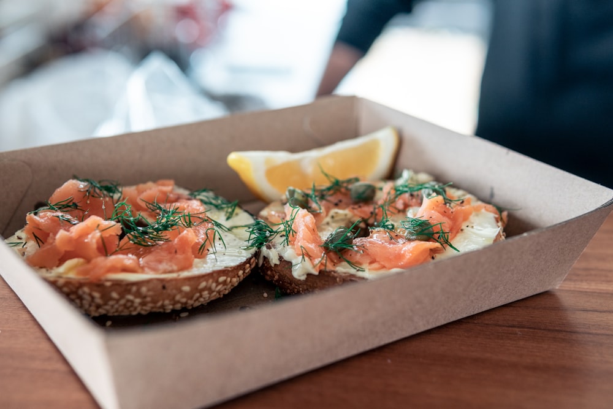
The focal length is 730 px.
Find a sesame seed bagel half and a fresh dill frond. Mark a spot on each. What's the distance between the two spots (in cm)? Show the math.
Sesame seed bagel half: pixel (137, 245), depth ≈ 27.9 cm
Fresh dill frond: pixel (423, 190), depth ≈ 33.2 cm
Offset across the image ≈ 11.9 cm
Depth offset = 33.2 - 27.9 = 5.3 cm
Distance = √(offset across the image² + depth offset²) = √(11.9² + 5.3²) = 13.0 cm
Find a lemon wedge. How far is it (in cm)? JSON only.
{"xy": [315, 162], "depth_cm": 36.4}
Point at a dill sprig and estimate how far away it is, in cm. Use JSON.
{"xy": [154, 227], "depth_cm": 28.5}
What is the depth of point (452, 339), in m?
0.258
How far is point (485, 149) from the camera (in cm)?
34.1
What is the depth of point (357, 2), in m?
0.418
